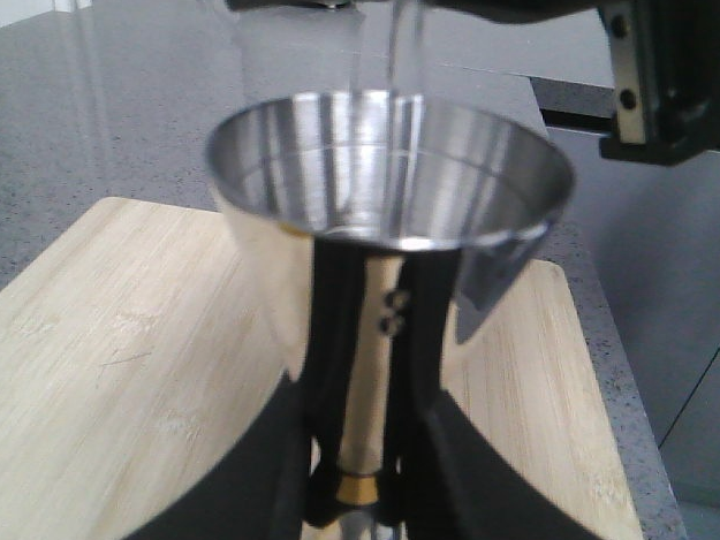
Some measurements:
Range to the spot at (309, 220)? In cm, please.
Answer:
13.1 centimeters.
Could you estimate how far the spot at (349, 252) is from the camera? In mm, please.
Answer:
67 millimeters.
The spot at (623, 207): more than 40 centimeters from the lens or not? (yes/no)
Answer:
Yes.
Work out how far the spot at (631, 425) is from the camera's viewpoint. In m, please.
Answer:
0.264 meters.
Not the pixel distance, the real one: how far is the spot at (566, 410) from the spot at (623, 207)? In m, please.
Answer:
0.637 meters.
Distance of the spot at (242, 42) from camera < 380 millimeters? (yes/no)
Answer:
No.
